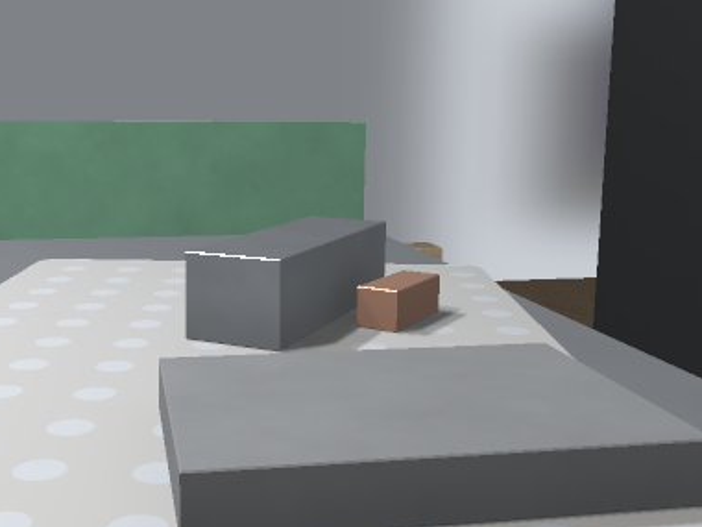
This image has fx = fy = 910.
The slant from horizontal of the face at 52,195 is 90 degrees.
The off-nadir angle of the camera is 80 degrees.
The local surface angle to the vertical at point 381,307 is 0 degrees.
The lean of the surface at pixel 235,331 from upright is 0 degrees.
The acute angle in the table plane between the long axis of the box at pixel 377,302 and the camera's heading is 28 degrees.
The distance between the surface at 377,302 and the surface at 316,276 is 47mm.
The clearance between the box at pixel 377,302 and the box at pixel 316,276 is 21mm.
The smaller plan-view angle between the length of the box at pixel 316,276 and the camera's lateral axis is 69 degrees.
